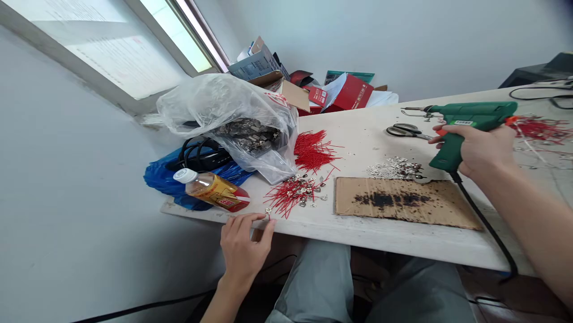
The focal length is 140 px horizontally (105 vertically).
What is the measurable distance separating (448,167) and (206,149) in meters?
0.547

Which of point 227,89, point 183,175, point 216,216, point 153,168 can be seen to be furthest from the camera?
point 216,216

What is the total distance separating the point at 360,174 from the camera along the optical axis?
34.3 cm

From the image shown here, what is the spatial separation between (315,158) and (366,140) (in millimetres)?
170

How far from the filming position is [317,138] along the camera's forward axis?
48.9 centimetres

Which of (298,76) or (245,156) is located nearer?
(245,156)

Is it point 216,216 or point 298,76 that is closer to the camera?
point 216,216

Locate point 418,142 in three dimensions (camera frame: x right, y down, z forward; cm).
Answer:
(34.0, -6.7, 36.8)

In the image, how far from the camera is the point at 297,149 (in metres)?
0.457

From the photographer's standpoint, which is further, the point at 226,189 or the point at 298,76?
the point at 298,76

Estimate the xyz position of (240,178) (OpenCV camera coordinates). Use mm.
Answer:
(-131, 62, 409)

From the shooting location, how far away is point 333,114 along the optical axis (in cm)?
59.4

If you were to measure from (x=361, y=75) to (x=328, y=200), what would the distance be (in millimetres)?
1225

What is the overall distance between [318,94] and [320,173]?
88.4cm

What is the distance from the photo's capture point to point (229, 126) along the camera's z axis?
0.404m

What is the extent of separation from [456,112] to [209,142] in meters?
0.539

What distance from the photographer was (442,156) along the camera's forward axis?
27.3 centimetres

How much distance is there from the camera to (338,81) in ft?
3.229

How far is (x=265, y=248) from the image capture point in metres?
0.250

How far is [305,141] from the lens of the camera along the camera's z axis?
48.5 cm

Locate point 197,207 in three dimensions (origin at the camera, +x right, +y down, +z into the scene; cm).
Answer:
(-23.1, 15.7, 37.2)

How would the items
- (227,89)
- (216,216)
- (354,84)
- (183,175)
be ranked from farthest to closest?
(354,84) → (216,216) → (227,89) → (183,175)

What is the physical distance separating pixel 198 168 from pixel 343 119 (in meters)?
0.537
